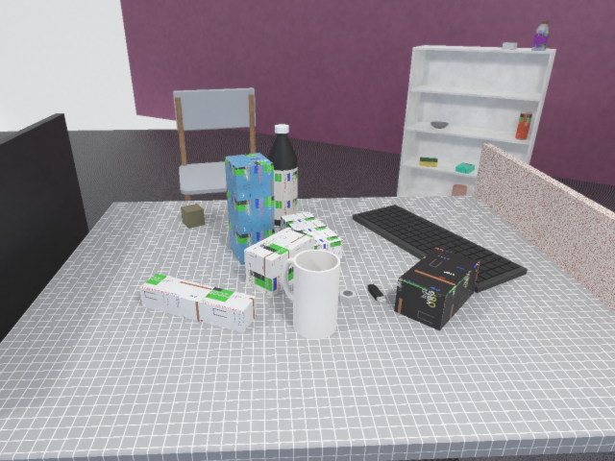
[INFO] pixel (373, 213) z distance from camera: 106 cm
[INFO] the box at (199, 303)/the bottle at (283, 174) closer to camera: the box
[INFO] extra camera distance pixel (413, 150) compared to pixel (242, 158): 193 cm
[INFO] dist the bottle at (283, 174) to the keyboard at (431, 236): 34 cm
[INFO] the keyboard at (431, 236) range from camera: 95 cm
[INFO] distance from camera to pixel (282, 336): 67 cm
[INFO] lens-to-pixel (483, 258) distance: 87 cm
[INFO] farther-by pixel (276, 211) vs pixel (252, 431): 50 cm
